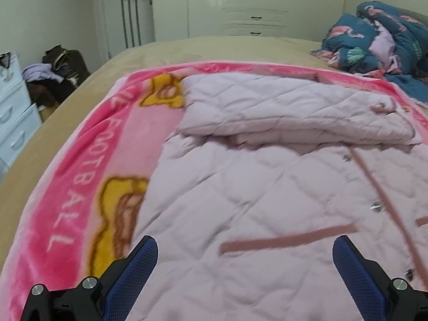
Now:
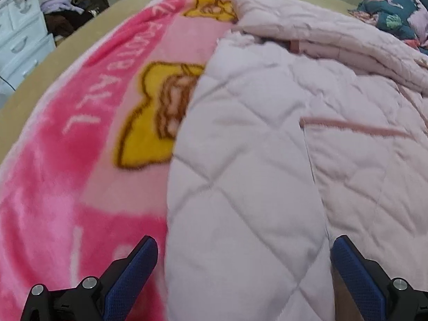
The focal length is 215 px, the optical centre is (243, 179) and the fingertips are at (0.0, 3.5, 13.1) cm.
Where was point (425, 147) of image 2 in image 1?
[367, 230]
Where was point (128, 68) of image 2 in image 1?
[90, 183]
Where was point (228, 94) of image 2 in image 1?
[161, 227]
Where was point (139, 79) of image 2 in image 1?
[98, 199]
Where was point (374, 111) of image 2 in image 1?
[307, 207]
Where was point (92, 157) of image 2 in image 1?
[71, 278]
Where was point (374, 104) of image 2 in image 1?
[308, 197]
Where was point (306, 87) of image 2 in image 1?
[233, 201]
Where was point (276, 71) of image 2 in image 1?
[207, 186]
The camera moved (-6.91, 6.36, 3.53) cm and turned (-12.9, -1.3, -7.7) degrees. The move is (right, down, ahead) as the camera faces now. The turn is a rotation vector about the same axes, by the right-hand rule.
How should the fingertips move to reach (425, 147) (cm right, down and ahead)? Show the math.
In image 1: (367, 230)
Lens distortion: too large to triangulate
Depth ≈ 17.6 cm
Right of the camera ≈ 20.5 cm
Down from the camera ≈ -3.7 cm
From the fingertips = (right, down, depth) - fingertips = (20.5, -3.7, 17.6) - (0.0, 3.5, 13.1) = (20.5, -7.2, 4.5) cm
Between the fingers? no
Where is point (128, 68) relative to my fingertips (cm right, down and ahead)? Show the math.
In image 1: (90, 183)
Lens distortion: too large to triangulate
Depth ≈ 22.6 cm
Right of the camera ≈ -15.2 cm
Down from the camera ≈ -14.7 cm
From the fingertips = (right, down, depth) - fingertips = (-15.2, -14.7, 22.6) - (0.0, 3.5, 13.1) = (-15.2, -18.2, 9.5) cm
Between the fingers? no
